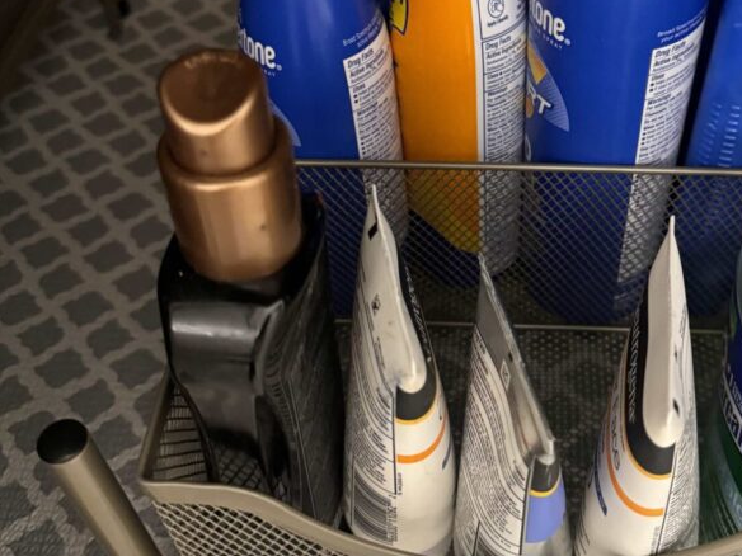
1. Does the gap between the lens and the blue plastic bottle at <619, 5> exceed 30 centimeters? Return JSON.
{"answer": true}
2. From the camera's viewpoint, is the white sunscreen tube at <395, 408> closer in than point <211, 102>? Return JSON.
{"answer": false}
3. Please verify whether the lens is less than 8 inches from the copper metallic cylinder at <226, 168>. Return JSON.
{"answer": false}
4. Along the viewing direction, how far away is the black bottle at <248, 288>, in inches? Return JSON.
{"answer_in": 16.6}
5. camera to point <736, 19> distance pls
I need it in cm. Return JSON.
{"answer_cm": 50.9}
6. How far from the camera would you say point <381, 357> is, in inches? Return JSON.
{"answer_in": 18.3}
